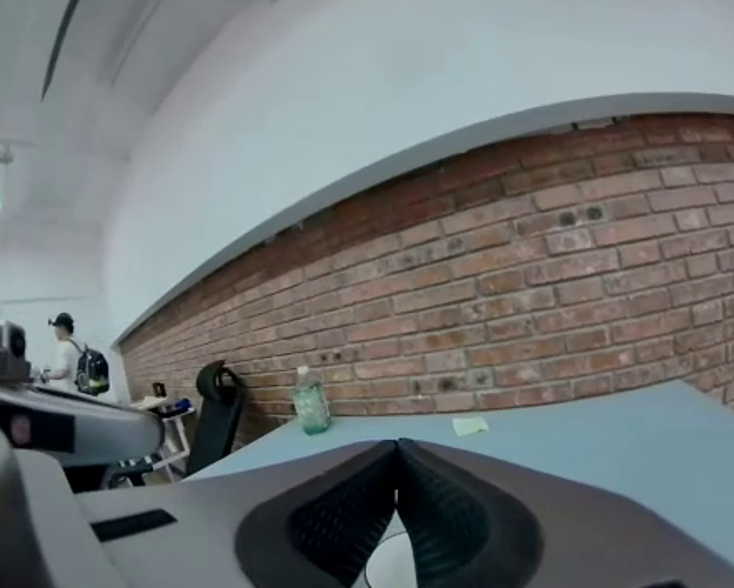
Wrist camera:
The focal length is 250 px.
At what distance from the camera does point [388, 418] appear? I'd estimate 708 millimeters.
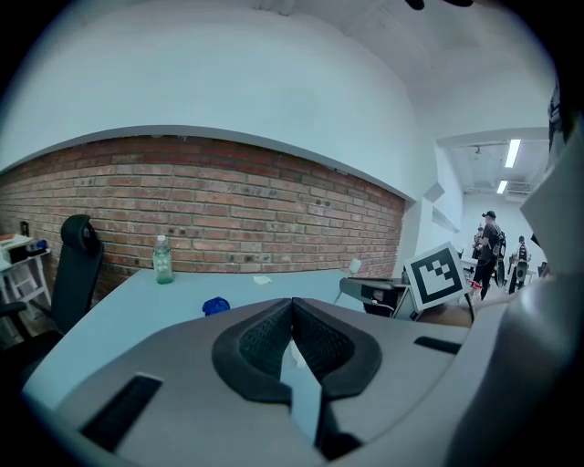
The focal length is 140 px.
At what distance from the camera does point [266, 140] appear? I'd estimate 562 millimeters.
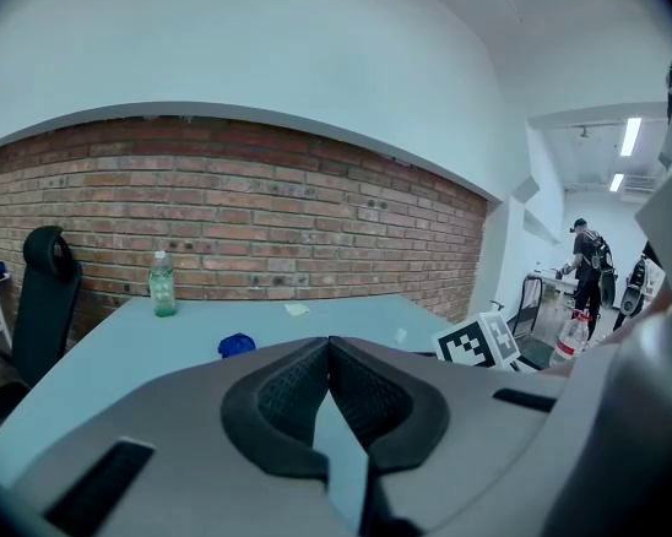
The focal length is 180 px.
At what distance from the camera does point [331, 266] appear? I'd estimate 816 millimeters.
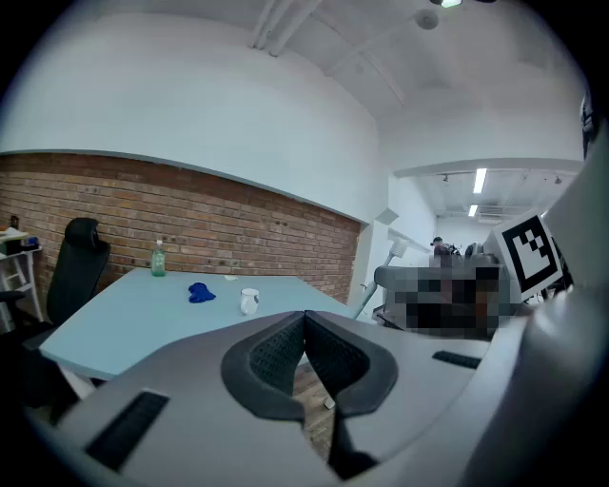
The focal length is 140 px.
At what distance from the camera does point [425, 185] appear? I'd estimate 3384 millimeters.
